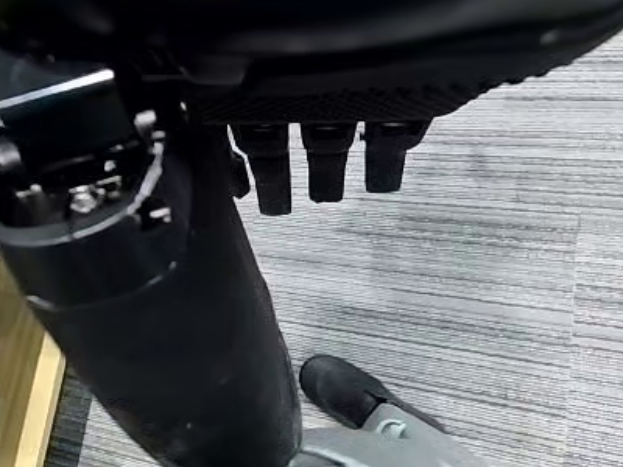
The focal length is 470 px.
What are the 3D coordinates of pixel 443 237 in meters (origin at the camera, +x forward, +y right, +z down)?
(0.578, 0.156, 0.005)

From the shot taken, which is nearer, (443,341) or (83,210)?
(83,210)

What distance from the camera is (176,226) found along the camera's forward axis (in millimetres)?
64

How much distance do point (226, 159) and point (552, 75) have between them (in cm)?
62.6

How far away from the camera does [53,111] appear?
2.23 inches

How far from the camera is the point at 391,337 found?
56.3 centimetres

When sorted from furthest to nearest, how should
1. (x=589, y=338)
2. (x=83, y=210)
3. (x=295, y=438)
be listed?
(x=589, y=338) > (x=295, y=438) > (x=83, y=210)

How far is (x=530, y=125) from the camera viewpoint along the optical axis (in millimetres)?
586

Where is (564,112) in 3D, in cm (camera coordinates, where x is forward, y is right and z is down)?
(58.1, 29.4, -14.1)

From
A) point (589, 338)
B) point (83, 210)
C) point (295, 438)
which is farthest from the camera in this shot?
point (589, 338)

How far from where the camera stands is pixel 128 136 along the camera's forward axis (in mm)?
60

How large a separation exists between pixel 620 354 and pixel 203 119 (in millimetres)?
576

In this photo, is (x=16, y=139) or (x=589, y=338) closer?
(x=16, y=139)

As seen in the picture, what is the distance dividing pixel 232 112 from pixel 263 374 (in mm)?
48

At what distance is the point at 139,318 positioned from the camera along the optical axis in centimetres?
6.7

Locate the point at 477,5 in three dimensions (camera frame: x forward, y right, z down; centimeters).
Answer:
(4.9, 1.7, -2.3)

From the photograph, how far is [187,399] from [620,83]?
25.67 inches

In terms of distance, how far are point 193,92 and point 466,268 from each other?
1.777ft

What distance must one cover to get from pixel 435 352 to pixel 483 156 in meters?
0.24

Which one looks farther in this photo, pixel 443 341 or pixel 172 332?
pixel 443 341

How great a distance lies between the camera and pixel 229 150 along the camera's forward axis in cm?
7.6

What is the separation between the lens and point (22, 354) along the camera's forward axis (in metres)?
0.56

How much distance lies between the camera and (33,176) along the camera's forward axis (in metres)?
0.06
